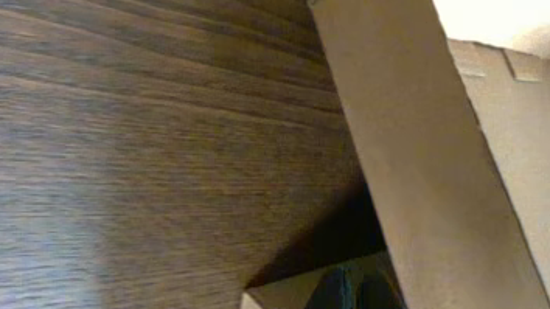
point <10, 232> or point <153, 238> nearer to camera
Point <10, 232>.
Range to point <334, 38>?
0.130 metres.
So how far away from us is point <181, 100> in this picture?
0.145 metres.
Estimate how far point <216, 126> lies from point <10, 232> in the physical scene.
0.056 metres.
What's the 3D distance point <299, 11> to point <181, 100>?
0.045 metres.
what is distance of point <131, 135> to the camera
0.141 metres.
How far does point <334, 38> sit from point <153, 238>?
0.079 metres.
